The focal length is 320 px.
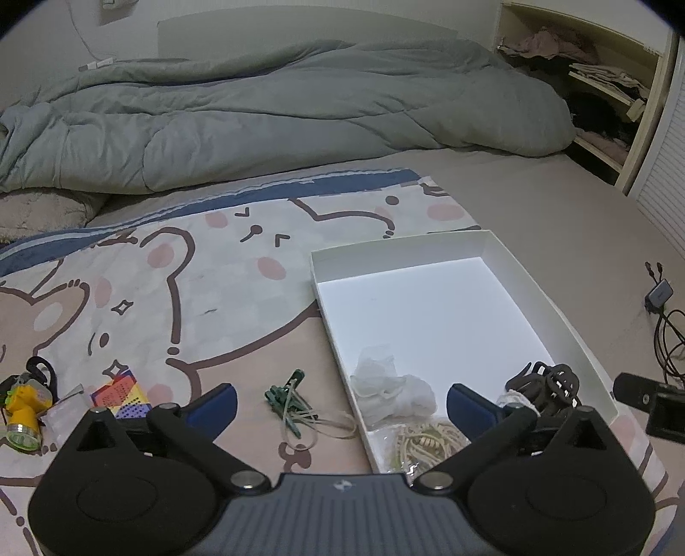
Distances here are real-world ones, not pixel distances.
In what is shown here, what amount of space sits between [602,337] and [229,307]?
561 mm

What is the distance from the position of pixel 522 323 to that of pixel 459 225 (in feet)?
0.660

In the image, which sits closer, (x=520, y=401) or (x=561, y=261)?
(x=520, y=401)

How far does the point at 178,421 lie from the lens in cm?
8.4

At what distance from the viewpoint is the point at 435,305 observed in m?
0.393

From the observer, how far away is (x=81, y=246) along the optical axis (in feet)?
1.351

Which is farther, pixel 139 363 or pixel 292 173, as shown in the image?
pixel 292 173

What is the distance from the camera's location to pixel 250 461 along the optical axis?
0.852 ft

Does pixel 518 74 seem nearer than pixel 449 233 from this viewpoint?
No

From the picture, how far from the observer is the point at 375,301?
0.391 metres

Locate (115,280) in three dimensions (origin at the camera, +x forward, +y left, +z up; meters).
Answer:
(0.382, 0.332, 0.047)

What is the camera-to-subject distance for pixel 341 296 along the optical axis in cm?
39.5

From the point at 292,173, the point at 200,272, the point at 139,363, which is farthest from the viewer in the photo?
the point at 292,173

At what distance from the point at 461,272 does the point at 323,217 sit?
0.227 metres

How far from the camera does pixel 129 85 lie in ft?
1.705

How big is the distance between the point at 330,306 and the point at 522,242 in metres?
0.404

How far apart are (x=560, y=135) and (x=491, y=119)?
1.215ft

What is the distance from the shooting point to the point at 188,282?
39.1 cm

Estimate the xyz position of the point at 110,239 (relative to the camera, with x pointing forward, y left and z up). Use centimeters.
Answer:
(41.6, 38.1, 12.0)

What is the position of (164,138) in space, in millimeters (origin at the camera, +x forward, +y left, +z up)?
(517, 369, 362)

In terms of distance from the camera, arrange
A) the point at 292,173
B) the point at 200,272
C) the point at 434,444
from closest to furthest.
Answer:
the point at 434,444
the point at 200,272
the point at 292,173

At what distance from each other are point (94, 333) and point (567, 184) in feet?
3.926

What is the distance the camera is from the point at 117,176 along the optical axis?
47.5 cm
